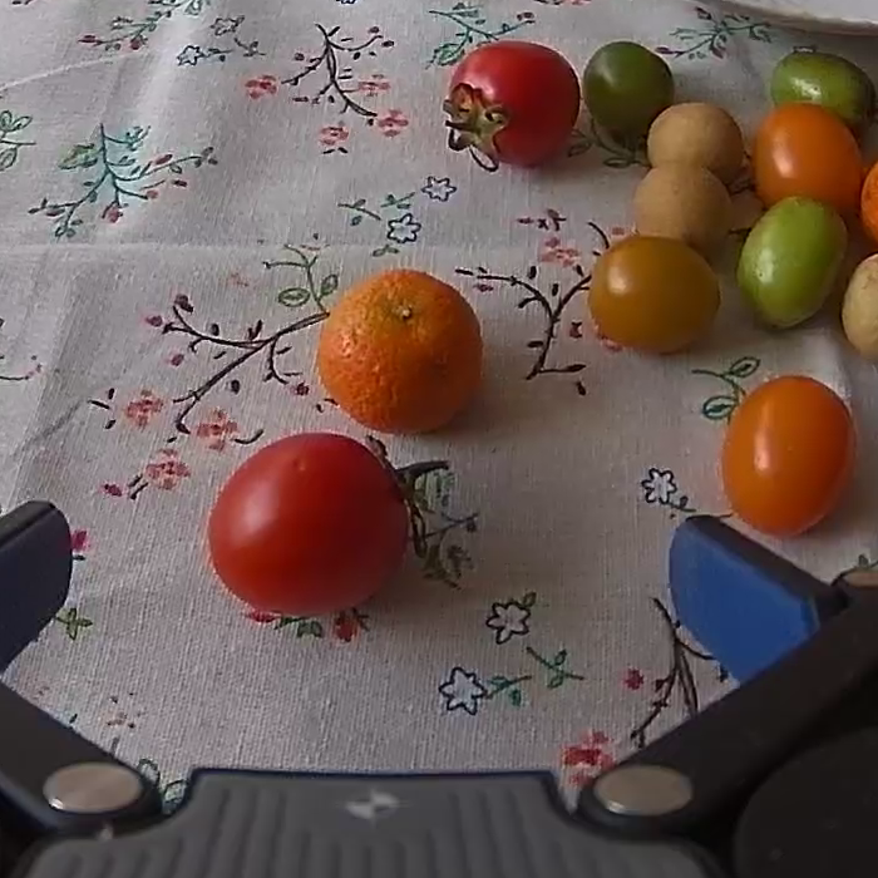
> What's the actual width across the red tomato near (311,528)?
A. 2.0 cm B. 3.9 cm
B. 3.9 cm
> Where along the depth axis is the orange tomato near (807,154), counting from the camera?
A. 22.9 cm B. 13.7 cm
A. 22.9 cm
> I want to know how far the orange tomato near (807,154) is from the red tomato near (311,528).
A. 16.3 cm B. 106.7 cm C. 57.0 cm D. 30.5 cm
A. 16.3 cm
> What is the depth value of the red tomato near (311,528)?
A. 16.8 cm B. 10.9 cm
A. 16.8 cm
